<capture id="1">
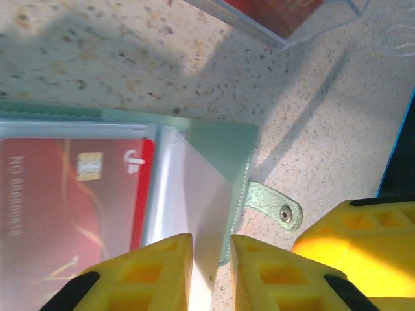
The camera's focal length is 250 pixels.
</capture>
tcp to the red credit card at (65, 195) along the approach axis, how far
5 mm

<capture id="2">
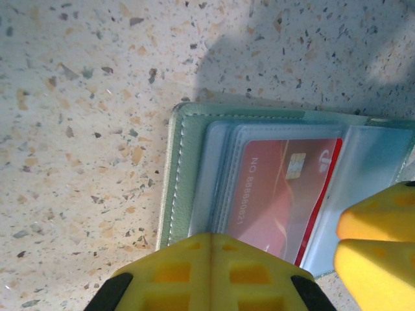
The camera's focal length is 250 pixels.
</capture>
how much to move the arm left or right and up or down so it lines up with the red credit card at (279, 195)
right by 27 mm, up by 14 mm

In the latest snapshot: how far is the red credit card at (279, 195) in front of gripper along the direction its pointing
14 mm

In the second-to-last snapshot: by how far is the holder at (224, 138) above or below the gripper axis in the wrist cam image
up by 13 mm

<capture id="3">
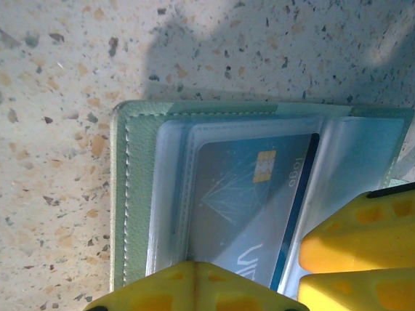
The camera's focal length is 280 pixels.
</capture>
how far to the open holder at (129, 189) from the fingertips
40 mm

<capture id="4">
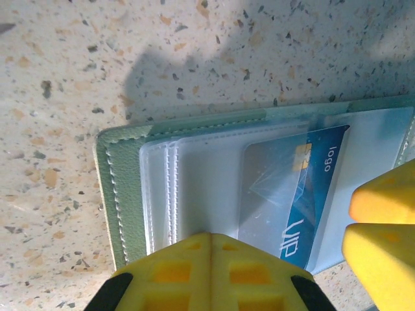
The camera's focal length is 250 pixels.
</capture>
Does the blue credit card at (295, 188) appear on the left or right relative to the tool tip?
right

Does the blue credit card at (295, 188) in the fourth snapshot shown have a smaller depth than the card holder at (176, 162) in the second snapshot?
no

